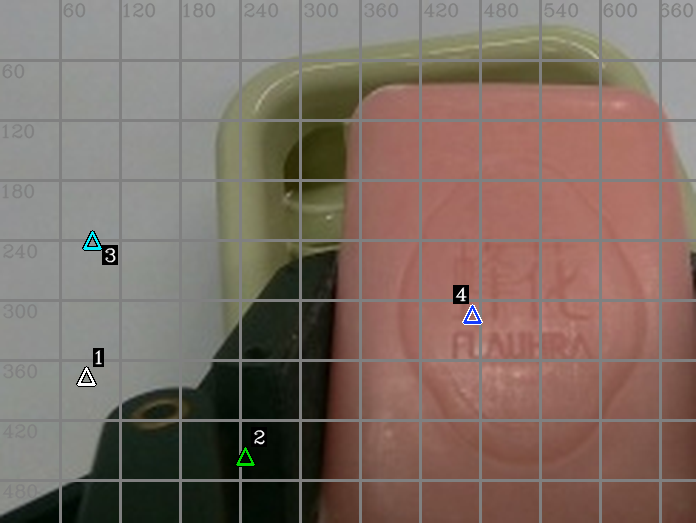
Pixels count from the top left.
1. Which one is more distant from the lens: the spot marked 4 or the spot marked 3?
spot marked 3
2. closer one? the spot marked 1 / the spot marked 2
spot marked 2
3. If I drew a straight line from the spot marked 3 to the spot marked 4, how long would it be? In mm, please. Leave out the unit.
104
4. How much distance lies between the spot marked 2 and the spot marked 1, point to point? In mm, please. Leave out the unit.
77
